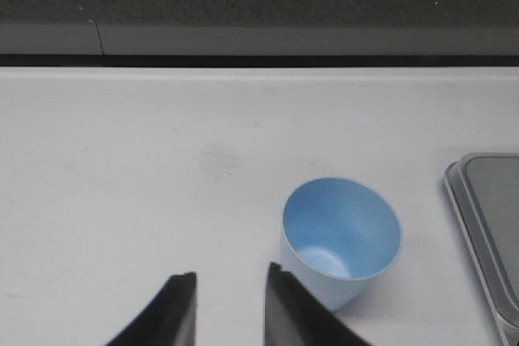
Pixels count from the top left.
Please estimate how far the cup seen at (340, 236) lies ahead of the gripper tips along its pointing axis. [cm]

The cup seen at (340, 236) is 21.2 cm ahead.

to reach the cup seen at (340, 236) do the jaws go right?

Yes.

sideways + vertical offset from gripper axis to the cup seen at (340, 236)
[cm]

Shift 8.8 cm right and 7.3 cm down.

